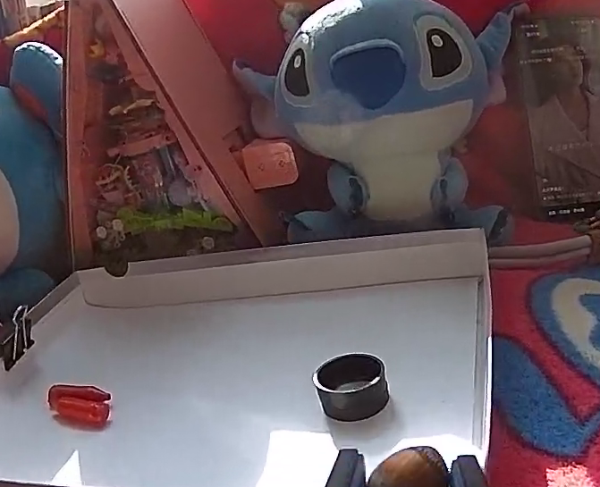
Estimate the camera's range to the phone @ (579, 118). I need it in m. -> 0.468
Estimate depth: the point at (49, 21). I need it in m. -> 0.564
Can you tell me which is farther away, the brown round bead @ (408, 483) or the shallow white cardboard tray @ (270, 265)? -> shallow white cardboard tray
Figure out whether the point at (21, 277) or the black binder clip @ (16, 339) is nearer the camera. -> black binder clip @ (16, 339)
